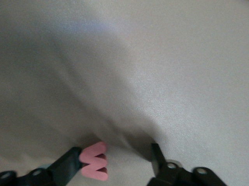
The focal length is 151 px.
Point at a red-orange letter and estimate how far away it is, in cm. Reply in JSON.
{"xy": [94, 161], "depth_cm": 14.0}
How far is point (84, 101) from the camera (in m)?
0.139
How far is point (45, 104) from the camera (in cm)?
13.6
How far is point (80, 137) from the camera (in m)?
0.142
